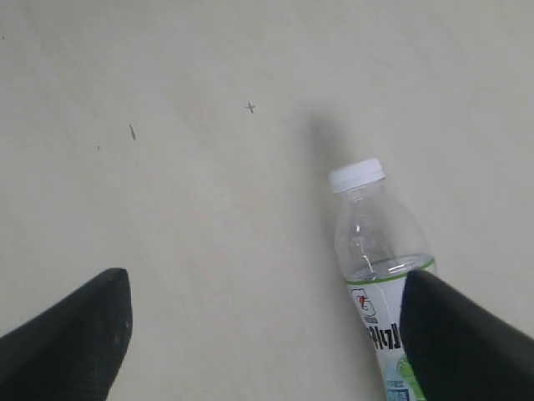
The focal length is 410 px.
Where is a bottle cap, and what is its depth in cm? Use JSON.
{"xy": [353, 175], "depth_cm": 30.8}
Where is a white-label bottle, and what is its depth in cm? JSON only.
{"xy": [380, 242], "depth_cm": 30.2}
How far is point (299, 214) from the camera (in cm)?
36.2
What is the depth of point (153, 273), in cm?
36.0
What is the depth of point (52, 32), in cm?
36.9
